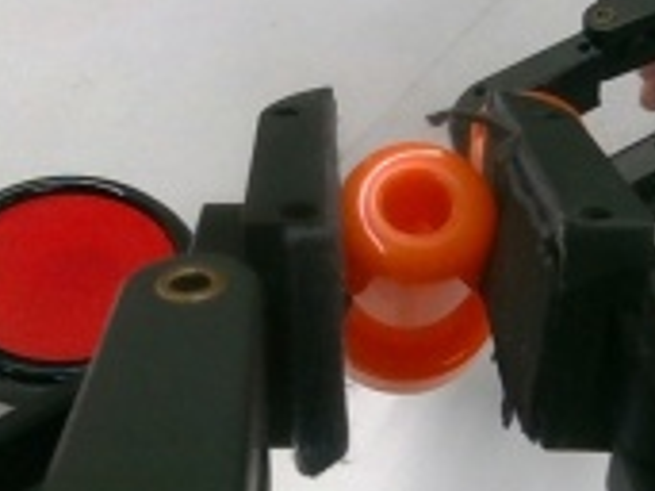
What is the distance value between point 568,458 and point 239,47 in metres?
0.187

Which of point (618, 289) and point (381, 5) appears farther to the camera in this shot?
point (381, 5)

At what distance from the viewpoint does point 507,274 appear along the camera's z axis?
0.094m

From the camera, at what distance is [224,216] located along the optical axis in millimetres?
93

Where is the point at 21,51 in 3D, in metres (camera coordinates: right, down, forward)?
(-0.104, -0.066, 0.286)

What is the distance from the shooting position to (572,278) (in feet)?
0.263

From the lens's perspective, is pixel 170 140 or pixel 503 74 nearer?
pixel 503 74

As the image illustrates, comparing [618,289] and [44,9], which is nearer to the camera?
[618,289]

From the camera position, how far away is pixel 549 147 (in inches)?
3.68

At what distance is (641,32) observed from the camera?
0.200 meters

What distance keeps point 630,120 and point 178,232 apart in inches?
7.69

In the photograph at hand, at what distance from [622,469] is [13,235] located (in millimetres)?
178

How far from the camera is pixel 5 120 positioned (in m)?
0.263

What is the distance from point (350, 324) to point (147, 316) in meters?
0.040

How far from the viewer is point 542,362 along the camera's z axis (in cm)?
8.4

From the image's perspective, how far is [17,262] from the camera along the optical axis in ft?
0.699

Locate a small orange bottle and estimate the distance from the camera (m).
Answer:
[415,262], 0.098 m

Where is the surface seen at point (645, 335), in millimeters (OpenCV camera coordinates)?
(29, 8, 76)
